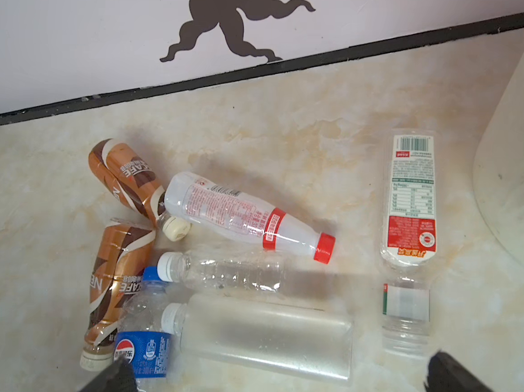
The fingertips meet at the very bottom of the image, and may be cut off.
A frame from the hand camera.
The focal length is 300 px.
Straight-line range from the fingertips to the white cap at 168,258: two hundred eighty-nine millimetres.
